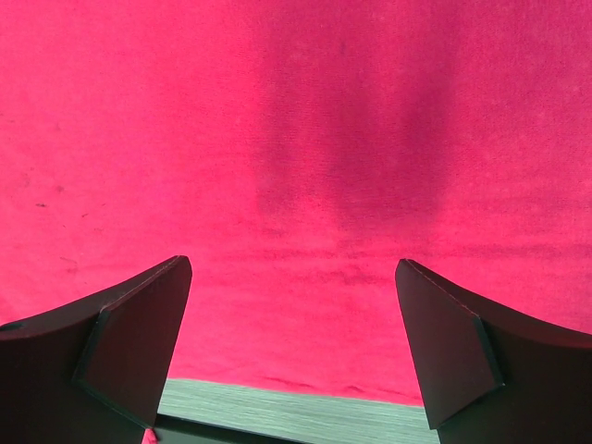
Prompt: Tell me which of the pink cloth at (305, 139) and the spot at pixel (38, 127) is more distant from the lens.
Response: the spot at pixel (38, 127)

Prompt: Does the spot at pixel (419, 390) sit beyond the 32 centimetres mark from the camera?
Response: no

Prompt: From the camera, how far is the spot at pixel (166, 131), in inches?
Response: 8.3 inches

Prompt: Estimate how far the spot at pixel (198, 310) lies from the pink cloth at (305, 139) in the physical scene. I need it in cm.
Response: 15.1 centimetres

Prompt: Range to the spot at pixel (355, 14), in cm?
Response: 15.9 centimetres

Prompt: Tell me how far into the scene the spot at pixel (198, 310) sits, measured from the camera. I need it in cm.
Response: 26.2 centimetres

